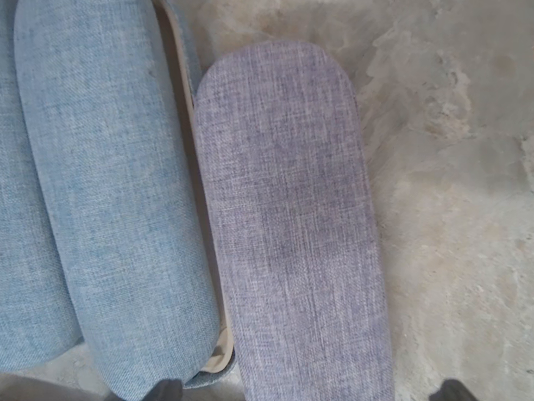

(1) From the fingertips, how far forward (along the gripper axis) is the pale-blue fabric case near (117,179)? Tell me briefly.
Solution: Looks like 57 millimetres.
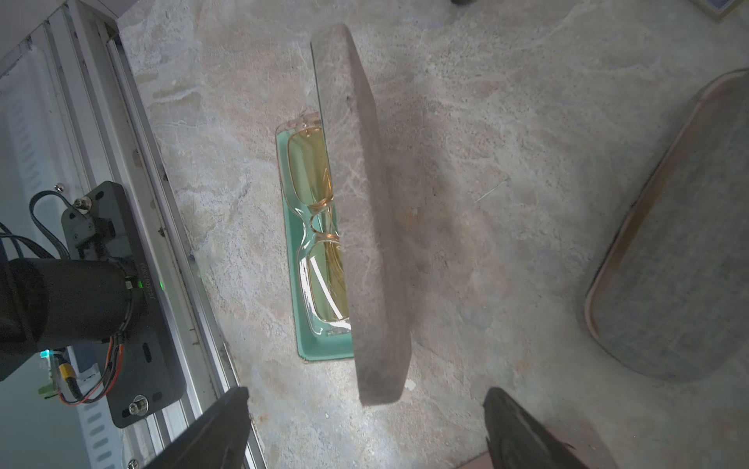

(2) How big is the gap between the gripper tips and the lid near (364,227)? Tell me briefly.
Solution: Looks like 59 millimetres.
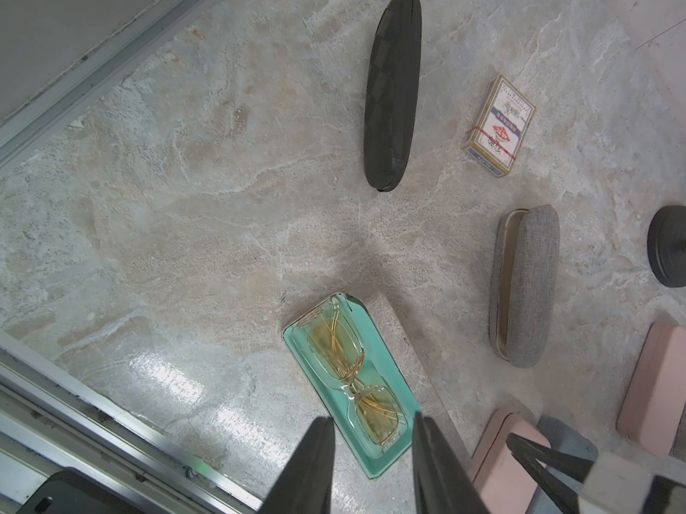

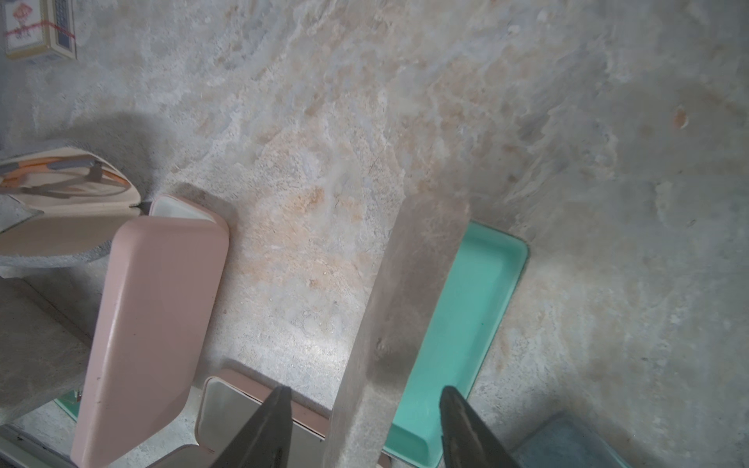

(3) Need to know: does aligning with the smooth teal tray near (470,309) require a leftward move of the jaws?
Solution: no
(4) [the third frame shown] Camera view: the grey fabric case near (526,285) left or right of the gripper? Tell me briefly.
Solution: Looks like right.
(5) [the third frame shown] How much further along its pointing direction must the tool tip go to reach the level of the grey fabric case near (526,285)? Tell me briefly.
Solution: Roughly 201 millimetres ahead of the tips.
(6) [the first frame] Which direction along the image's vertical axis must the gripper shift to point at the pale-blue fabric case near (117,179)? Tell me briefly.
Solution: Direction: up.
